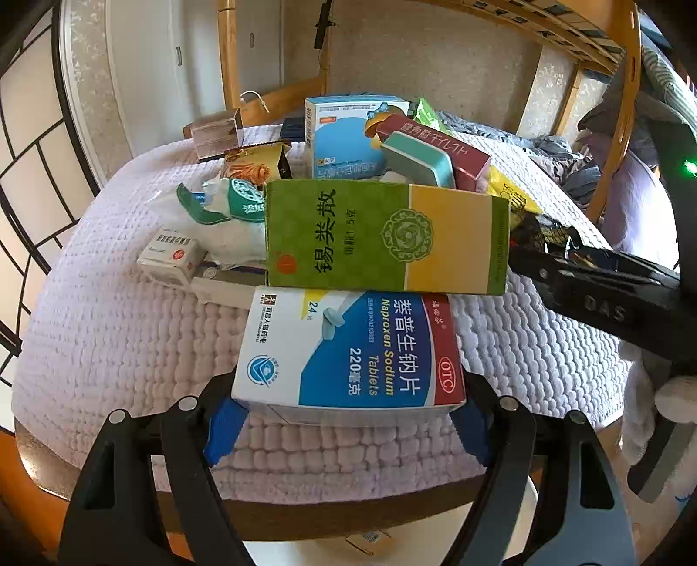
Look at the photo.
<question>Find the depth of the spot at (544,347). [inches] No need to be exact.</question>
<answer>6 in</answer>
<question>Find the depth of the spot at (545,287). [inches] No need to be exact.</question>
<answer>5 in</answer>
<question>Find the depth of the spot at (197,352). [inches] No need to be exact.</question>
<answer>5 in</answer>
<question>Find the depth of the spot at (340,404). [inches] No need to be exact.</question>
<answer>3 in</answer>
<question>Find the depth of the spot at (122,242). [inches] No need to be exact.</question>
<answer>7 in</answer>
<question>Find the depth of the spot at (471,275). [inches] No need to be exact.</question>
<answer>4 in</answer>
